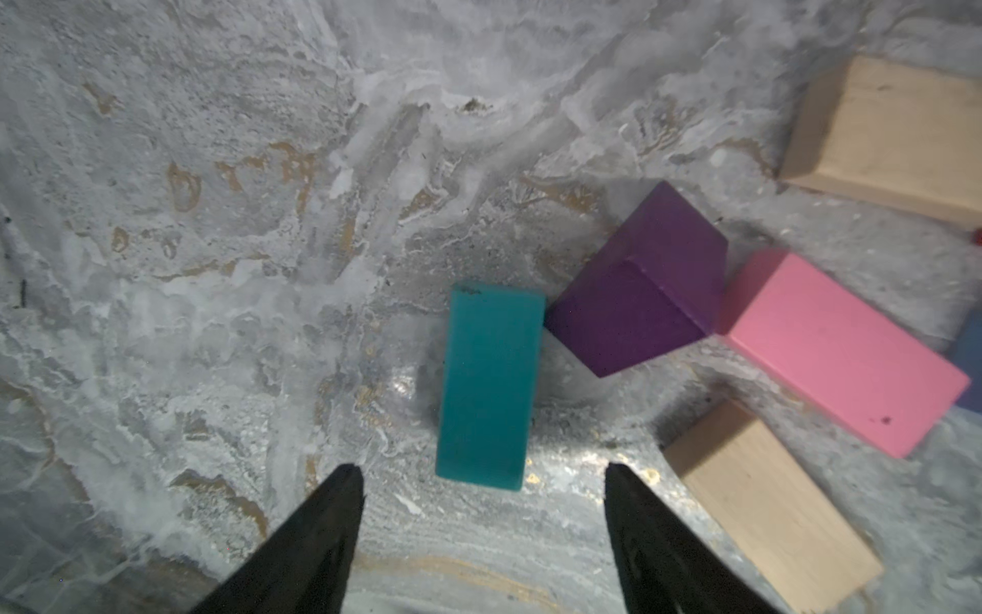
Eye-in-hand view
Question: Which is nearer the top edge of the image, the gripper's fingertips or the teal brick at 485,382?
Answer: The teal brick at 485,382

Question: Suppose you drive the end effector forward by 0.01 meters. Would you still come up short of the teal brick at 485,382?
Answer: Yes

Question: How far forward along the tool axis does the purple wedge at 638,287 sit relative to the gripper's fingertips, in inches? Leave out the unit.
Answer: 0.7

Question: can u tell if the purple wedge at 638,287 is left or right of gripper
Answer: right

